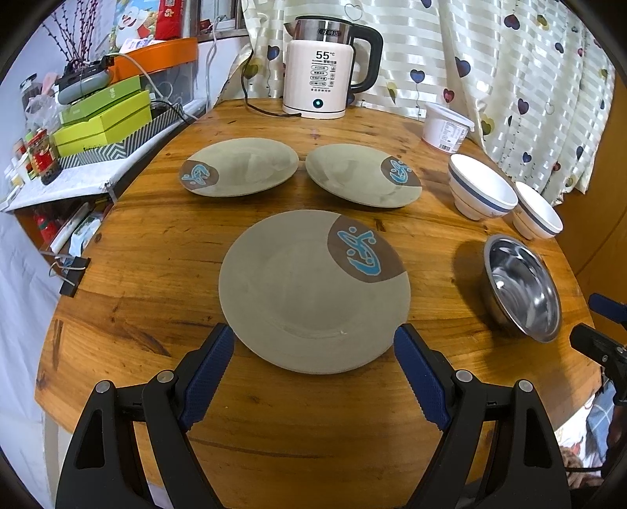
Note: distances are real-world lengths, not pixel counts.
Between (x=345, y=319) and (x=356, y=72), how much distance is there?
0.594m

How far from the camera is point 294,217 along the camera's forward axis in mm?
222

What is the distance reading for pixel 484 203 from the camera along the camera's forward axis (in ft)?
0.738

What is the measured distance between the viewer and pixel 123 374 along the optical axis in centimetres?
12.6

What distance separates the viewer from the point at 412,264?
21.8 centimetres

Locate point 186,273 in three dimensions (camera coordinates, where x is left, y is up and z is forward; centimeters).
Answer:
(10.8, -1.0, 18.8)

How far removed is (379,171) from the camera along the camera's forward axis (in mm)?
302

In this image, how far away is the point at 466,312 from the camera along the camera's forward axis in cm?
18.8

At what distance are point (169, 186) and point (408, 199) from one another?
0.296 metres

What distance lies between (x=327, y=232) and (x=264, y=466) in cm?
19.6

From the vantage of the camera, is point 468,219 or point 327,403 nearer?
point 327,403

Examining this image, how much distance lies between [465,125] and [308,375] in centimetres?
51.6

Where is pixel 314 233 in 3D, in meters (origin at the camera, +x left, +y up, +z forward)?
(-0.003, 0.026, 0.219)

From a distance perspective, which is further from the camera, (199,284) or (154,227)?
(154,227)

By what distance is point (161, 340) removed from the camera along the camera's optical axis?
150mm

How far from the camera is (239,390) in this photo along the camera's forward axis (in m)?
0.138

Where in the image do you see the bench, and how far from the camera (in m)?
(156, 255), 0.197 m
